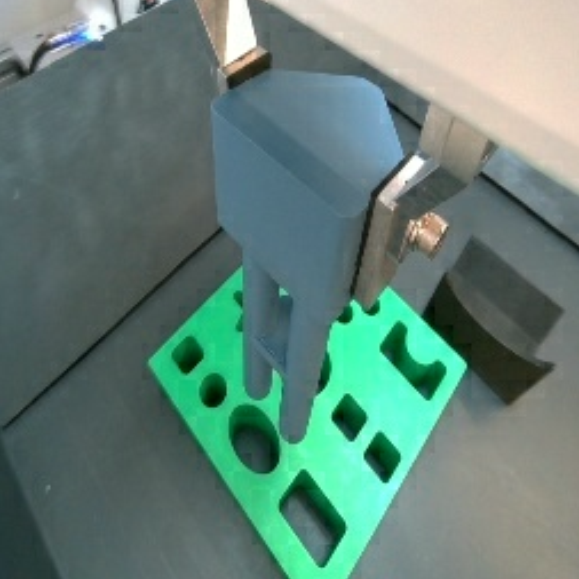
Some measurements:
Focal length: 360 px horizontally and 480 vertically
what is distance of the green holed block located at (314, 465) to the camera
318 mm

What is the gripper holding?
A blue part with two prongs

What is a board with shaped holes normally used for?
Fitting matching pegs or parts into it

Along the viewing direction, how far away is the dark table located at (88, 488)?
344 mm

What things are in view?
A blue pronged part between metal gripper fingers, a green board with holes, a black block with a curved cutout, and dark grey panels.

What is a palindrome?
A palindrome is a word or phrase that reads the same forwards and backwards.

